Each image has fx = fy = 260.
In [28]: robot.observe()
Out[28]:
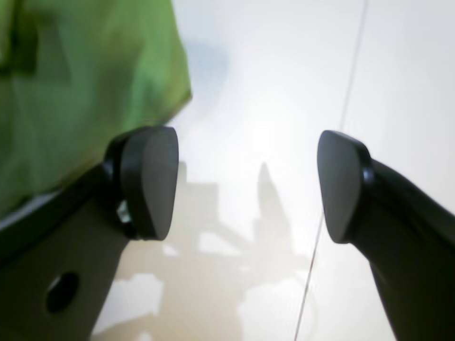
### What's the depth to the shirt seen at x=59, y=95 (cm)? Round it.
Looking through the camera, the shirt seen at x=59, y=95 is about 21 cm away.

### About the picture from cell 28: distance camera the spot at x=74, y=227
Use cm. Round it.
The spot at x=74, y=227 is at a depth of 7 cm.

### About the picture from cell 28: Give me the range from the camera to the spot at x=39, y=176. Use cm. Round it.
The range from the camera to the spot at x=39, y=176 is 17 cm.

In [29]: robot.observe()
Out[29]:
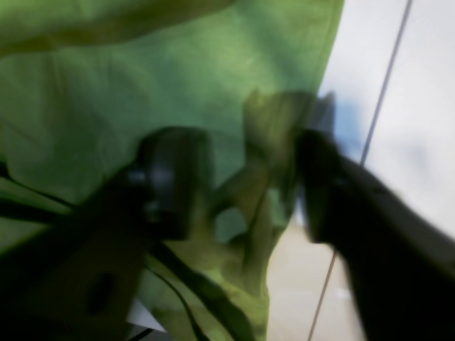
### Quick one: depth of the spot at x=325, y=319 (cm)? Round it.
From the viewpoint of this photo, the spot at x=325, y=319 is 14 cm away.

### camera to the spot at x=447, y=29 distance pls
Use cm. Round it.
The distance from the camera to the spot at x=447, y=29 is 8 cm.

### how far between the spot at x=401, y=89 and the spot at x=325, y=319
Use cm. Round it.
The distance from the spot at x=401, y=89 to the spot at x=325, y=319 is 13 cm.

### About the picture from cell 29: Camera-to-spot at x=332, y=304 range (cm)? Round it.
Looking through the camera, the spot at x=332, y=304 is about 14 cm away.

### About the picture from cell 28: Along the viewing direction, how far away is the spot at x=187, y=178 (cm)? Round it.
From where the picture was taken, the spot at x=187, y=178 is about 22 cm away.

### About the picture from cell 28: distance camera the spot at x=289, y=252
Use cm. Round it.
The spot at x=289, y=252 lies at roughly 22 cm from the camera.

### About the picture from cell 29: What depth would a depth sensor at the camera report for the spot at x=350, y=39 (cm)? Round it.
From the lens, the spot at x=350, y=39 is about 9 cm away.

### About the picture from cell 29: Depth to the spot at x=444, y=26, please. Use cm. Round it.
Looking through the camera, the spot at x=444, y=26 is about 8 cm away.

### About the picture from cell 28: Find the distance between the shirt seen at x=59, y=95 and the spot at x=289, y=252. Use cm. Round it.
distance from the shirt seen at x=59, y=95 to the spot at x=289, y=252 is roughly 22 cm

